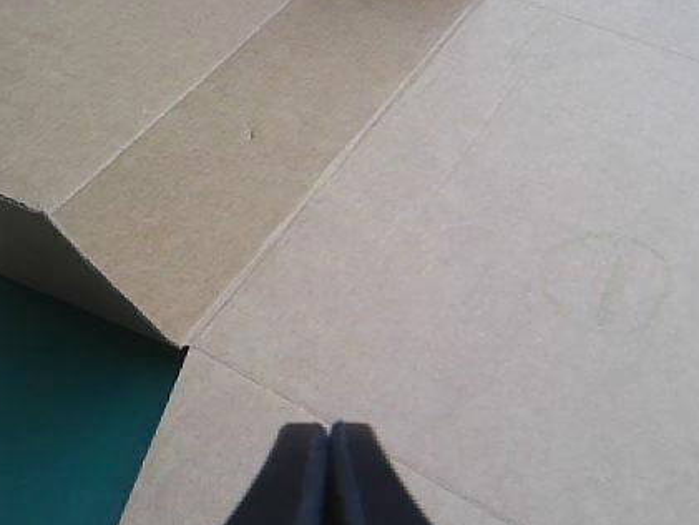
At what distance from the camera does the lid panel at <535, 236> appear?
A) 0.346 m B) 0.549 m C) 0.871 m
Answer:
A)
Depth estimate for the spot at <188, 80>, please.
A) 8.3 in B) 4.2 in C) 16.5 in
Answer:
C)
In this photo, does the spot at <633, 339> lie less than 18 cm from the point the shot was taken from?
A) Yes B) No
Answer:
B)
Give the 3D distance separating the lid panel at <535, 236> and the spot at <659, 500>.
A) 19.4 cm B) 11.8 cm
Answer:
B)
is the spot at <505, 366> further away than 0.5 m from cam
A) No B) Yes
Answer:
A)
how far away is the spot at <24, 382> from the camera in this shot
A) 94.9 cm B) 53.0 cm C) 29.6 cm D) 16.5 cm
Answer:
C)
